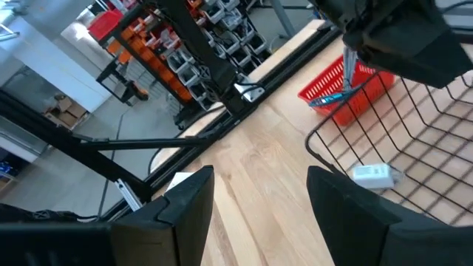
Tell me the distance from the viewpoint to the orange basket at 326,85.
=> 50.2 centimetres.
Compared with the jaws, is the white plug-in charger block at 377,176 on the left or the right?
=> Right.
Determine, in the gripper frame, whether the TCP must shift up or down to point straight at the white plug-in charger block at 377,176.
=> Down.
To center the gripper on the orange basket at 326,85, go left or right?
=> Right.
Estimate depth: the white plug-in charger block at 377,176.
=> 32.4 centimetres.
